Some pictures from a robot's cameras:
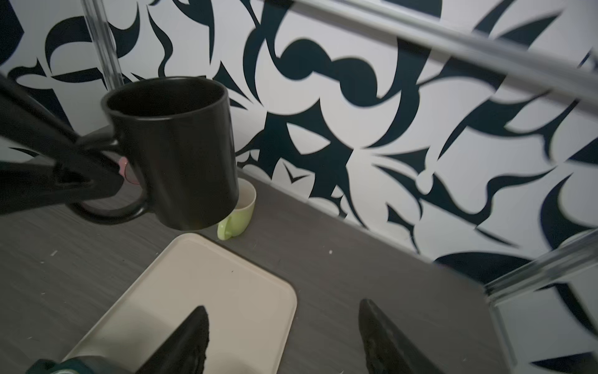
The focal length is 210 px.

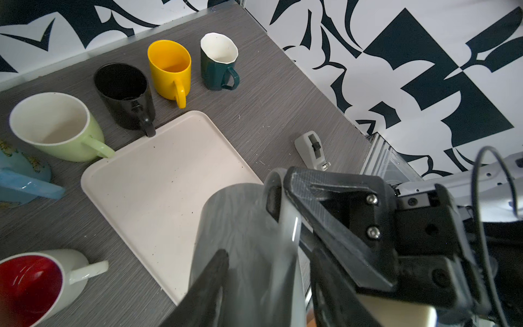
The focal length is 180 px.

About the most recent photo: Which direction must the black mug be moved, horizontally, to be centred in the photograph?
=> right
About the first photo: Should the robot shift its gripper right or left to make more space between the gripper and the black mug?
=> right
